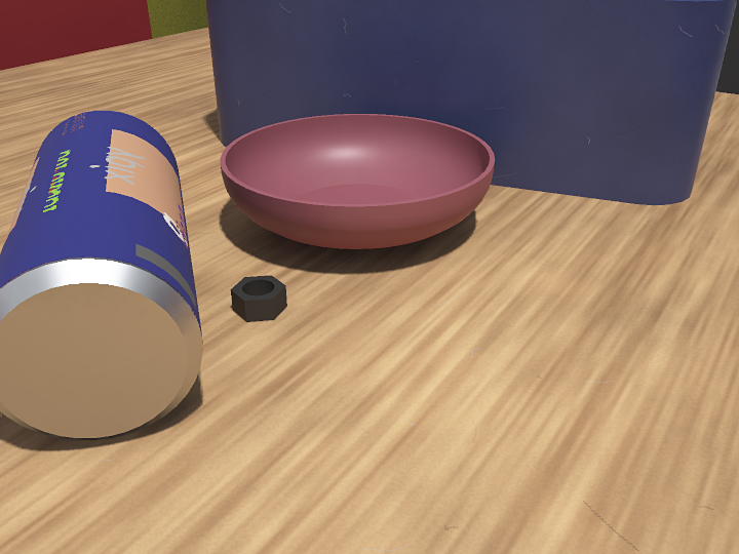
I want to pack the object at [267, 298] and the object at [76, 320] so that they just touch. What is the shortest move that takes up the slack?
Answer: 1.5 cm.
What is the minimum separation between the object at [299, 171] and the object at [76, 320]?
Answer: 1.6 cm.
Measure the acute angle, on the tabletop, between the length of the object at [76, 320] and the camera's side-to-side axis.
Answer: 74°.
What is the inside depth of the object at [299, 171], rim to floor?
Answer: 2.7 cm.
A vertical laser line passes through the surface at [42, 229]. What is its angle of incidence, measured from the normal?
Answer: 17°.
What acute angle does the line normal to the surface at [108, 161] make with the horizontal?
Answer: 76°.
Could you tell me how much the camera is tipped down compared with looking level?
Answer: 29°.
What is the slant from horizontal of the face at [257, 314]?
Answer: 90°.
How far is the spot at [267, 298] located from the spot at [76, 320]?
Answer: 7.7 cm.
